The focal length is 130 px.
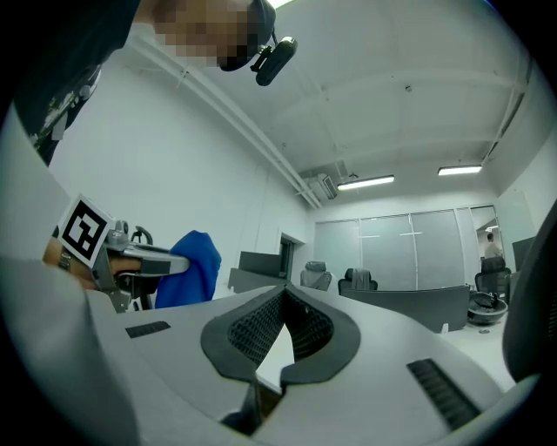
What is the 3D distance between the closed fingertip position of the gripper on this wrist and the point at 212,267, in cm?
16.1

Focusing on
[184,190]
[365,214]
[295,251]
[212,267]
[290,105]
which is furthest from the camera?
[295,251]

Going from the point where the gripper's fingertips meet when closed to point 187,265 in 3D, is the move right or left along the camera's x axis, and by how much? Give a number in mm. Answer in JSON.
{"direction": "left", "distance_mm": 154}

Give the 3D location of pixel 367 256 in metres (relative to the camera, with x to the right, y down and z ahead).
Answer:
(1.758, 0.732, 2.471)

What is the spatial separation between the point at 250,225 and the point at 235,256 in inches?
20.02

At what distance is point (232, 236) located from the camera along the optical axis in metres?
1.655

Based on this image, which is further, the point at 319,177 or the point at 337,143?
the point at 319,177

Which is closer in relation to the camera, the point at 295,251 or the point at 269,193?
the point at 269,193

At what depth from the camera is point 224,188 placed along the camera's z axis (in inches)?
62.73

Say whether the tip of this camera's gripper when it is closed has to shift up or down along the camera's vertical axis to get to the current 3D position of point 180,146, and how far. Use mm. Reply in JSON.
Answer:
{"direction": "up", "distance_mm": 879}

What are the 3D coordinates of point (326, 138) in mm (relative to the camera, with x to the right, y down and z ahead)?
(812, -1621, 2223)

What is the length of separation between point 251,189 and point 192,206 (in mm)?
950

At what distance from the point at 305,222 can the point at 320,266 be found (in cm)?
173.9

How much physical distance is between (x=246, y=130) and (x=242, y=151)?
0.351m

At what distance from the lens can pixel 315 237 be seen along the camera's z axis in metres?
3.276

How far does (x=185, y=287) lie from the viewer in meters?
0.177

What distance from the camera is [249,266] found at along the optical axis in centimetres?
137.1

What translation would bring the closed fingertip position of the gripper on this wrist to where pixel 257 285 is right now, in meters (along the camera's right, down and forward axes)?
(-0.234, 0.501, 0.966)

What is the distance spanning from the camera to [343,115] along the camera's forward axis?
5.689ft

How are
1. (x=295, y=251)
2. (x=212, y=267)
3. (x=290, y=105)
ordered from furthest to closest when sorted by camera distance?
(x=295, y=251)
(x=290, y=105)
(x=212, y=267)

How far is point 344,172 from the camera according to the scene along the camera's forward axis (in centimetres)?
309.4

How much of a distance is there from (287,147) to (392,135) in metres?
2.104

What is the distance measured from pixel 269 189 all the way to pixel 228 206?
93.1 centimetres

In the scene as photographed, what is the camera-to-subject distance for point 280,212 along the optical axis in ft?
8.416

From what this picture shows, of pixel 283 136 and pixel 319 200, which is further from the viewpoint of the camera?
pixel 319 200

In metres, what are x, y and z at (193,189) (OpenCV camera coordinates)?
(-0.998, -0.357, 1.252)

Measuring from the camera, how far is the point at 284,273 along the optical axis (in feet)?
9.502
